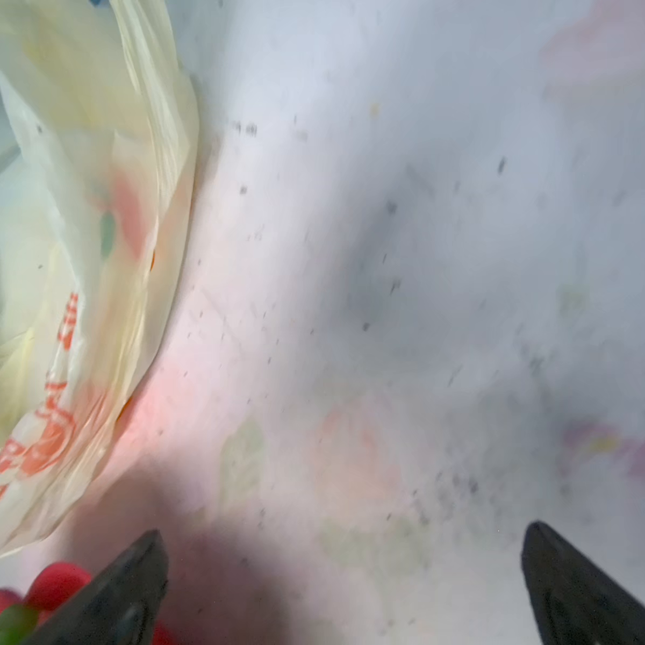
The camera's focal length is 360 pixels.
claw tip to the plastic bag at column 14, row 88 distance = 182 mm
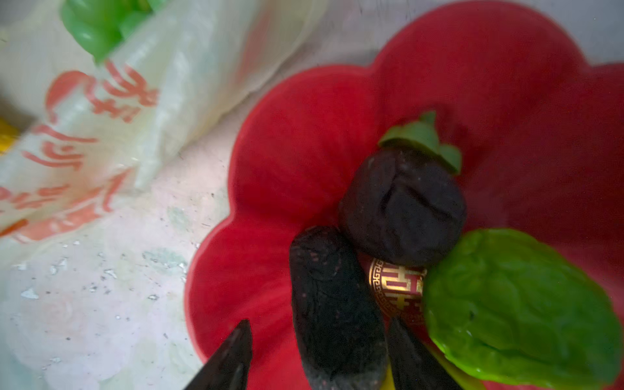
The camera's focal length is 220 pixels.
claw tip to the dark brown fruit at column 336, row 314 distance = 15 mm
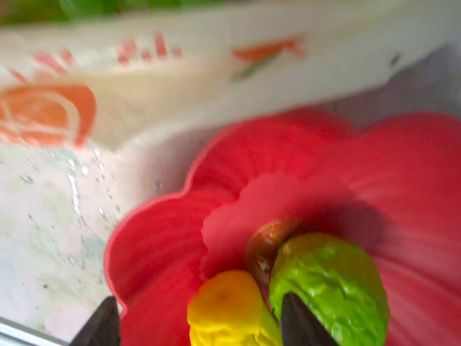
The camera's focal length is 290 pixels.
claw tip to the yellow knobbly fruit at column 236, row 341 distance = 105 mm
